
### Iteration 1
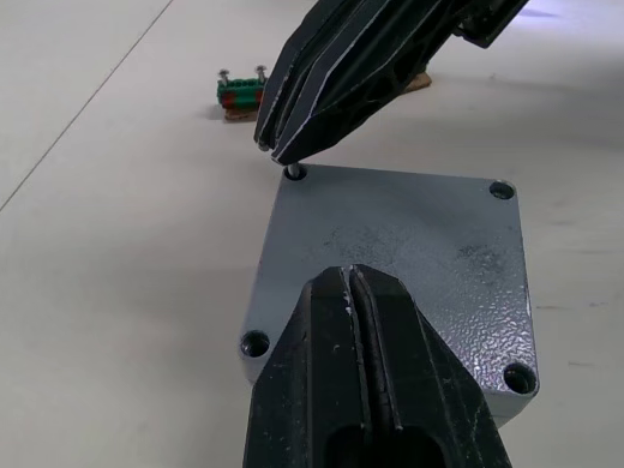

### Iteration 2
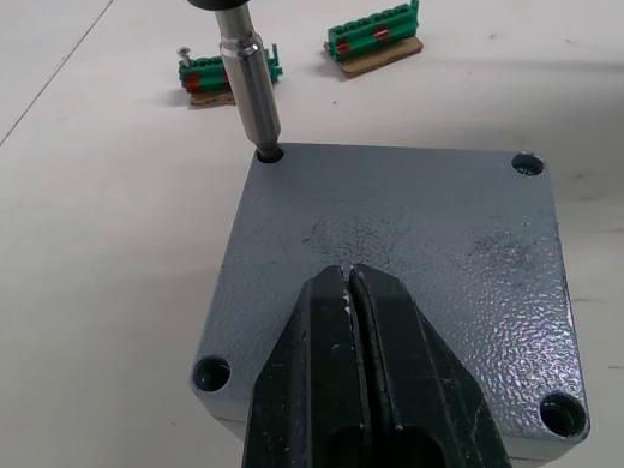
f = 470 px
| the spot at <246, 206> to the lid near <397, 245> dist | 38 millimeters |
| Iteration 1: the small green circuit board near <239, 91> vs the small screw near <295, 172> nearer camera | the small screw |
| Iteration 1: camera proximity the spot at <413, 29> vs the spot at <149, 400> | the spot at <413, 29> |
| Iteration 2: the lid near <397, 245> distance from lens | 109 millimeters |
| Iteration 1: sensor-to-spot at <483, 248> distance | 134 millimeters |
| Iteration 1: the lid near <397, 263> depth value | 131 millimeters |
